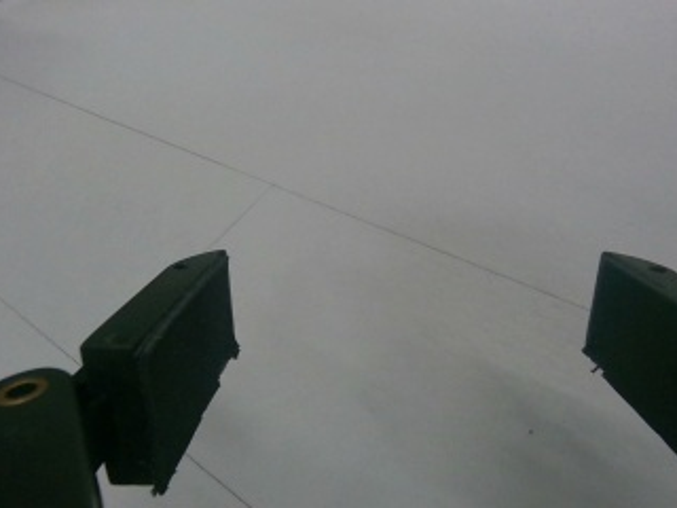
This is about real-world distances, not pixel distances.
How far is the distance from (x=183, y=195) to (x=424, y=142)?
103mm

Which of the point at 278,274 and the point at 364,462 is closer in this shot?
the point at 364,462

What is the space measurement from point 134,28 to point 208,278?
297 mm

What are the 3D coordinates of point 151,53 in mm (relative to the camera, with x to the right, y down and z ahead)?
(-113, -122, 286)

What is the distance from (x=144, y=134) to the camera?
0.231 m

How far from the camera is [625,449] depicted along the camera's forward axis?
107 mm

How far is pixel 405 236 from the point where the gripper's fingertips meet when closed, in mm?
52

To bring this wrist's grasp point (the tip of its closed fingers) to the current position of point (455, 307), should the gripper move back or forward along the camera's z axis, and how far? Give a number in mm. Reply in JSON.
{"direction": "forward", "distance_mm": 29}

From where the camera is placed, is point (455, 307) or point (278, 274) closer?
point (455, 307)

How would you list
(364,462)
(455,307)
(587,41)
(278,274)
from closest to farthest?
(364,462)
(455,307)
(278,274)
(587,41)

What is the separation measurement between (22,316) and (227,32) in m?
0.204

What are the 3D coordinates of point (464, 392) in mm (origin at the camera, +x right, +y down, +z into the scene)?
(34, 38, 123)

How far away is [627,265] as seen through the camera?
0.079 m

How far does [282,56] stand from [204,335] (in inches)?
8.44

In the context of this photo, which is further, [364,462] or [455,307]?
[455,307]

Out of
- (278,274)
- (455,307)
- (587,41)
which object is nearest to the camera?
(455,307)

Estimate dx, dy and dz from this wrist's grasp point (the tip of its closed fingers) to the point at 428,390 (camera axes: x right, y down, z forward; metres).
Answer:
(0.009, 0.031, 0.014)

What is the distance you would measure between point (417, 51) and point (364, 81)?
0.037 meters

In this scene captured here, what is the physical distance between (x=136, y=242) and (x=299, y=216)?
6.4cm

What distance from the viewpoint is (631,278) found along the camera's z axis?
7.7 cm

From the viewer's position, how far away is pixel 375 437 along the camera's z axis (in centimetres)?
12.0

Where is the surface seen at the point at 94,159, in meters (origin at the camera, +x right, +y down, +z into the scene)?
(-0.115, -0.044, 0.224)

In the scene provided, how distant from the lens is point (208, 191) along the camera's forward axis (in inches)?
7.68

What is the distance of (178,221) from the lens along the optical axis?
187mm

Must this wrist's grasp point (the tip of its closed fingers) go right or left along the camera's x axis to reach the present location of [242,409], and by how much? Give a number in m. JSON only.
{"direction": "left", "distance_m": 0.043}

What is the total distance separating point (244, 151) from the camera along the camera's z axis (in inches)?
8.22

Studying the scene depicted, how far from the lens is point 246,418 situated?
13.0cm
